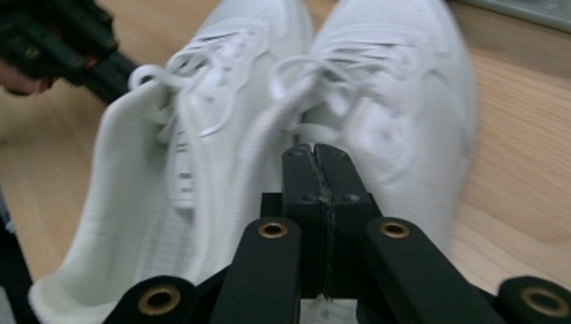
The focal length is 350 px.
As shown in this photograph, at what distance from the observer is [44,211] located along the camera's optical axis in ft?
0.951

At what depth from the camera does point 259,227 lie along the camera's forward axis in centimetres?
7.2

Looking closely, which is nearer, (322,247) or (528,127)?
(322,247)

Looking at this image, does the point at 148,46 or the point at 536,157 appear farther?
the point at 148,46

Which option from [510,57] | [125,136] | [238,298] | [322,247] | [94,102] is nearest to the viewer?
[238,298]

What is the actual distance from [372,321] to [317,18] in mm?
289

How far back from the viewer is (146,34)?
377mm

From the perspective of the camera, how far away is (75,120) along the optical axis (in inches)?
13.28

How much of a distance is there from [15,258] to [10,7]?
0.212 meters

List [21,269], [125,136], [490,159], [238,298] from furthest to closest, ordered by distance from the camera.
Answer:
1. [21,269]
2. [490,159]
3. [125,136]
4. [238,298]

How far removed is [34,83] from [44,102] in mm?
159

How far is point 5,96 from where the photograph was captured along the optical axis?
398 millimetres

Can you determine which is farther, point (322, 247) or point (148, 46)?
point (148, 46)

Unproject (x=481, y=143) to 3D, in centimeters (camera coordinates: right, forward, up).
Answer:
(11.9, 21.4, 1.1)

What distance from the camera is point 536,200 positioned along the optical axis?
0.621 feet

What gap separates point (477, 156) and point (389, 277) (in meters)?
0.179

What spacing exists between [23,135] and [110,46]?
0.653ft

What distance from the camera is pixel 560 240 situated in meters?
0.177

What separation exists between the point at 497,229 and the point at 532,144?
0.058 m

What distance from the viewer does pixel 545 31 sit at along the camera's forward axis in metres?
0.239

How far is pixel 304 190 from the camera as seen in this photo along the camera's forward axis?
3.27 inches

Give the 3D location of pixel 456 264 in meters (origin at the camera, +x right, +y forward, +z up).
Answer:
(0.090, 0.185, -0.054)

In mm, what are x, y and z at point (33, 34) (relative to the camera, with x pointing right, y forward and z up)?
(-148, 203, 75)
